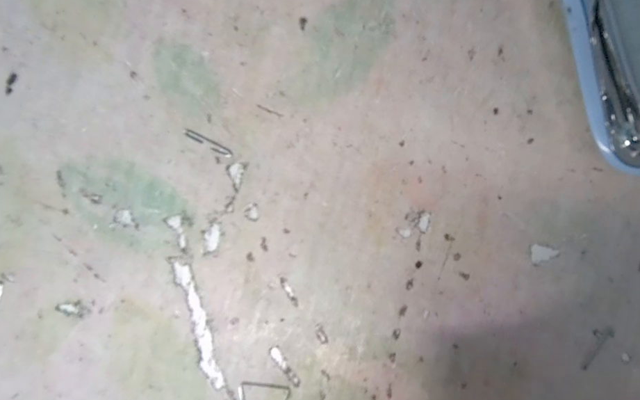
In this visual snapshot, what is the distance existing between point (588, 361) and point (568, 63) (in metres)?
0.067

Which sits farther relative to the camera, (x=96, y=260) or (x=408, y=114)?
(x=96, y=260)

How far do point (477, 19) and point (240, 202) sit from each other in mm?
71

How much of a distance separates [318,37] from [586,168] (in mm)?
70

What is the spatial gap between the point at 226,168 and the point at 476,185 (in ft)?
0.202

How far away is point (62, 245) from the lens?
0.466 ft

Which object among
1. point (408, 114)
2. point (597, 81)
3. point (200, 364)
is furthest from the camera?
point (200, 364)

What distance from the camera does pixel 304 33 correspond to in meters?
0.117

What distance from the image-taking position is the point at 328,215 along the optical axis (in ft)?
0.392

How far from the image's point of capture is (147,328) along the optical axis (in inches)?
5.40

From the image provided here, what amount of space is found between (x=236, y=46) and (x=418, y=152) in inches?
1.97

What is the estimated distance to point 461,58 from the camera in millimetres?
106

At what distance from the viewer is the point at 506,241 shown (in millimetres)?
106

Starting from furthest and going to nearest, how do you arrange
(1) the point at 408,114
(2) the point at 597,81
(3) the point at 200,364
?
1. (3) the point at 200,364
2. (1) the point at 408,114
3. (2) the point at 597,81

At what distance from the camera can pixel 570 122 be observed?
0.325ft

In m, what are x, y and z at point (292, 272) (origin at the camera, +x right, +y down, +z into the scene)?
(-0.005, 0.017, 0.124)

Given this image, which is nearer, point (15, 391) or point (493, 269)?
point (493, 269)

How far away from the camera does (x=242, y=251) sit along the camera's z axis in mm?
127

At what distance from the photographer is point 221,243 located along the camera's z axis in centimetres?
12.9

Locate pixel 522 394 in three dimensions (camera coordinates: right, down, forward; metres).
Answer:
(0.049, 0.045, 0.108)

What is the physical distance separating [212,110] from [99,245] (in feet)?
0.143

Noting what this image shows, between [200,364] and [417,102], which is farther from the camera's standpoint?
[200,364]

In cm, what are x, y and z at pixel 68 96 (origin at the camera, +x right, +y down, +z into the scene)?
(-5.8, -2.4, 13.8)
